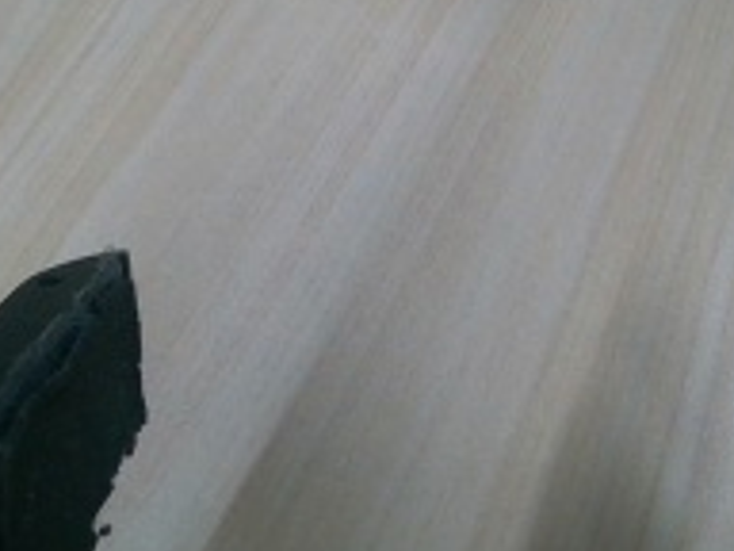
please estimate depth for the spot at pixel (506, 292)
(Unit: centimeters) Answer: 13.5 cm.
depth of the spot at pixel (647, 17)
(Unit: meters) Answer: 0.156 m.
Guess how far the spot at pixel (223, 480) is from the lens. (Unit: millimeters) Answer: 125 mm.
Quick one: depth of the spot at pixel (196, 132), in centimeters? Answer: 15.2 cm.
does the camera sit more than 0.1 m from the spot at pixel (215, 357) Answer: Yes.
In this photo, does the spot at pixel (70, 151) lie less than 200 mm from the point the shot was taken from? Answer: Yes.
